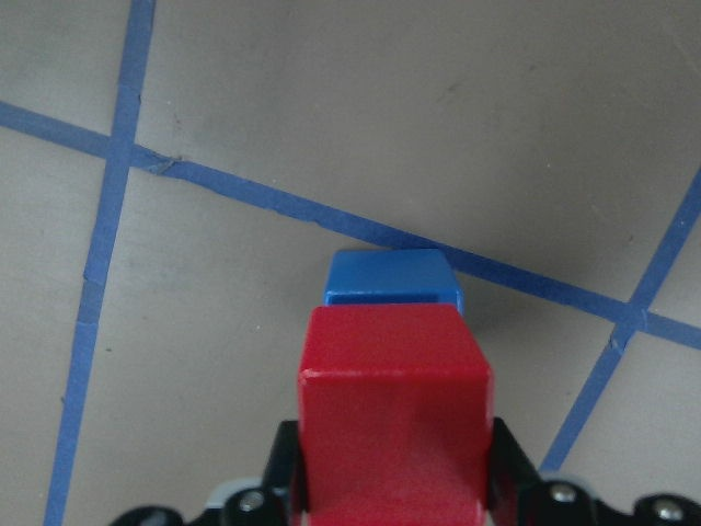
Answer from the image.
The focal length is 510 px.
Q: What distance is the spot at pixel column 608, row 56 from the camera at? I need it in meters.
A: 0.198 m
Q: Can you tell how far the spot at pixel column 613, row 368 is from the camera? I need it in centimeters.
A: 23.9 cm
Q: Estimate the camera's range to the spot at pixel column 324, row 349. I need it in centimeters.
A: 14.3 cm
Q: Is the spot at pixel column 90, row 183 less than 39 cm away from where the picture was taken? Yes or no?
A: yes
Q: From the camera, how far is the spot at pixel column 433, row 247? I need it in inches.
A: 8.8 in
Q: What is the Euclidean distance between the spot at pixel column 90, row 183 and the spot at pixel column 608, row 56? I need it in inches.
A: 8.6 in
